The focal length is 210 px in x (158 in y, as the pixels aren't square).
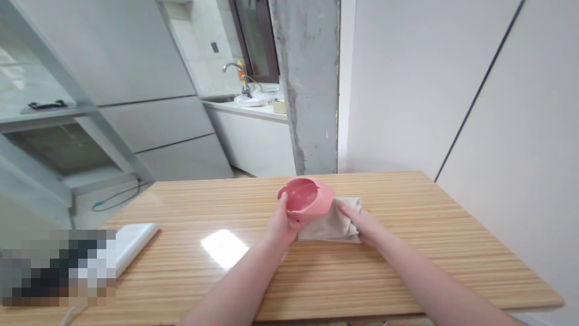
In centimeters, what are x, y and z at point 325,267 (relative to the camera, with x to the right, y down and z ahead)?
(6.5, 24.8, 34.3)

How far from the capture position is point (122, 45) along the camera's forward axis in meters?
1.229

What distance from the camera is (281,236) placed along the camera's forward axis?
1.126ft

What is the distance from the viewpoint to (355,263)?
0.343 meters

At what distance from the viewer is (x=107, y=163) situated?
2.685m

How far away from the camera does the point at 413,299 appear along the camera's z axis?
262 mm

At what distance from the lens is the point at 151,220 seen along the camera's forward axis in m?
0.524

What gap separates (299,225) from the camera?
408 millimetres

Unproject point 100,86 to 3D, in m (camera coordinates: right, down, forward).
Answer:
(-0.932, -0.492, 1.237)

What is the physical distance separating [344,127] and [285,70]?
13.20 inches

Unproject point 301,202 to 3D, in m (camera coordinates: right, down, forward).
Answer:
(0.028, 0.116, 0.447)

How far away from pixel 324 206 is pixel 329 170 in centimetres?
53.4

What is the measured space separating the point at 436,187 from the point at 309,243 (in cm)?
42.2

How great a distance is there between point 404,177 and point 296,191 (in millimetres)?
375

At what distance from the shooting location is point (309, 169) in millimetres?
1012

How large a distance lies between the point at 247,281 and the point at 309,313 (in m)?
0.114

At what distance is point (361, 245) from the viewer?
0.377 meters
